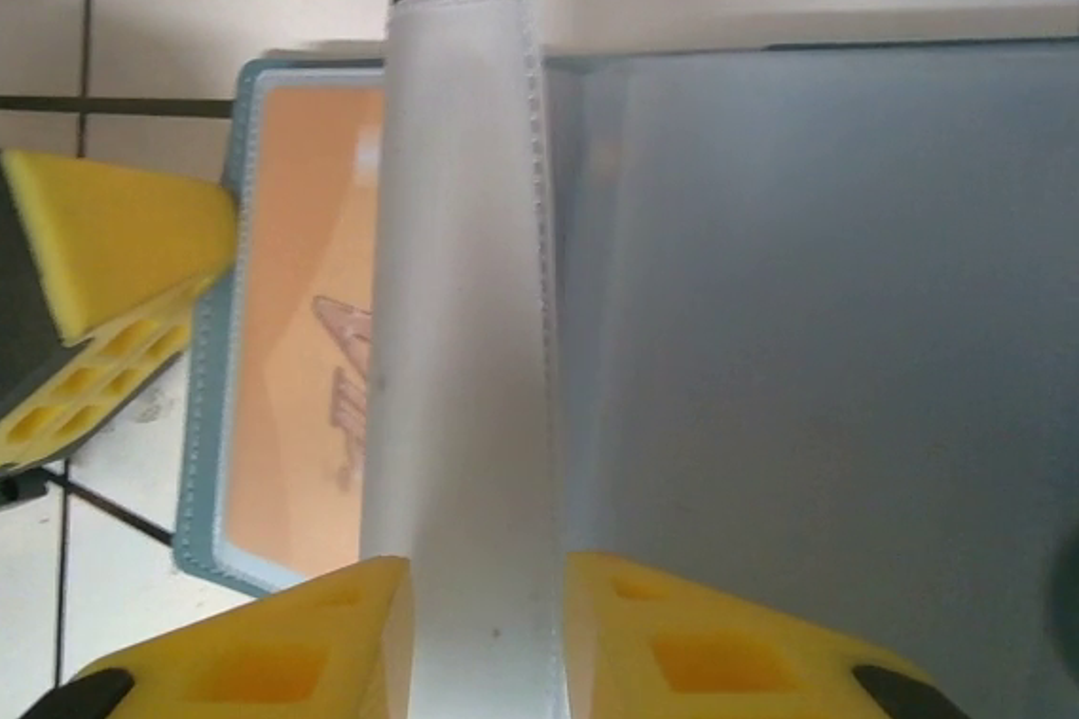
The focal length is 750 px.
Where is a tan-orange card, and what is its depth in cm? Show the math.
Pixel: (292, 499)
Edge pixels: (287, 567), (313, 87)
Span in pixels = √((313 - 287)² + (567 - 87)²) = 481 px
Real span ≈ 8.6 cm
Depth = focal length × real span / span in pixels = 750 × 8.6 / 481 = 13.4 cm
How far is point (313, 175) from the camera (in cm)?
13.0
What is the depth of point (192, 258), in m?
0.137
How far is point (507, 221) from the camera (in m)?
0.093
